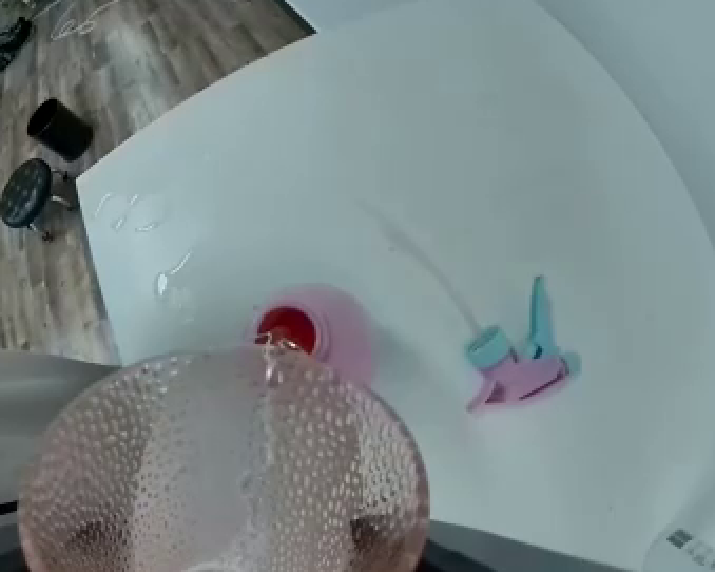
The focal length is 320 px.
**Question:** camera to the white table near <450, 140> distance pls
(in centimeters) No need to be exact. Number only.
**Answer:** 30

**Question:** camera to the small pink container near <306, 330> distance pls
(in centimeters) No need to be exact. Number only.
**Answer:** 11

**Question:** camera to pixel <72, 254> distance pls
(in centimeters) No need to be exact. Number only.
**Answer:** 108

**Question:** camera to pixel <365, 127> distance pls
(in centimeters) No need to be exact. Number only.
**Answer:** 30

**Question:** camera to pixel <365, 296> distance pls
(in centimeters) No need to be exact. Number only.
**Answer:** 27

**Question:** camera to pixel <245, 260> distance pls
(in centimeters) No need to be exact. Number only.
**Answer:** 27

